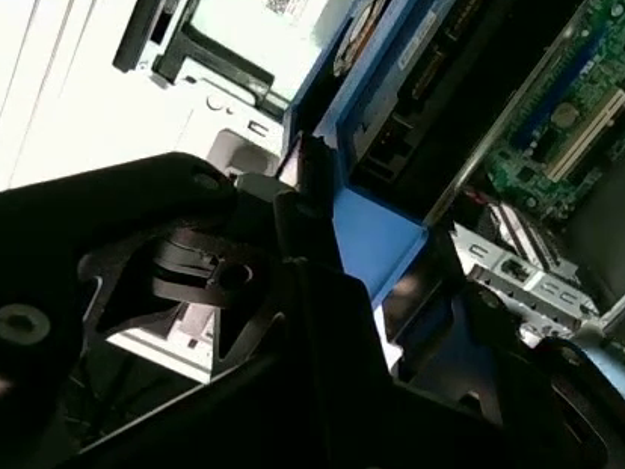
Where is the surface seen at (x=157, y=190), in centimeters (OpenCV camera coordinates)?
(-2.5, -0.7, 9.8)

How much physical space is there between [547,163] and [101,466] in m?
0.481

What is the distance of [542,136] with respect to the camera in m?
0.474

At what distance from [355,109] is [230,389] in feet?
0.329

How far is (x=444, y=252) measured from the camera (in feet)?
0.447

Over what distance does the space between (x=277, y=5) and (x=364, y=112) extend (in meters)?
0.183

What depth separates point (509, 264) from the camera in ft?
1.173

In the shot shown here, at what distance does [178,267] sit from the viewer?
0.105 m

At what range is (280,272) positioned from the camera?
9.8 cm

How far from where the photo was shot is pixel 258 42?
1.049 feet

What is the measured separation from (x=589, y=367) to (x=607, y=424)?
0.046 feet

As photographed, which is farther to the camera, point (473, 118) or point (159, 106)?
point (159, 106)

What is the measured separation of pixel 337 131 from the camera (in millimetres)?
160

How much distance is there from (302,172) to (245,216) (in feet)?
0.097

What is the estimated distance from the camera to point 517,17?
12.6cm

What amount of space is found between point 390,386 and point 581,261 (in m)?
0.420

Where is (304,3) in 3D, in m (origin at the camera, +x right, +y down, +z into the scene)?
(-0.004, -0.119, 0.309)

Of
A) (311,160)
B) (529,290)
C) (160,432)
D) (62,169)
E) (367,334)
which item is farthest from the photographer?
(62,169)

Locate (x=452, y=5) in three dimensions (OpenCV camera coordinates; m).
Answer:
(0.031, -0.050, 0.130)

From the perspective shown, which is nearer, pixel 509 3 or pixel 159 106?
pixel 509 3

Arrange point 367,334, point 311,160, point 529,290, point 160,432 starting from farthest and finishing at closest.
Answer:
1. point 529,290
2. point 311,160
3. point 367,334
4. point 160,432

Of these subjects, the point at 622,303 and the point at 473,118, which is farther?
the point at 622,303

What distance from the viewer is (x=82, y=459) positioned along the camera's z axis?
6.2 cm
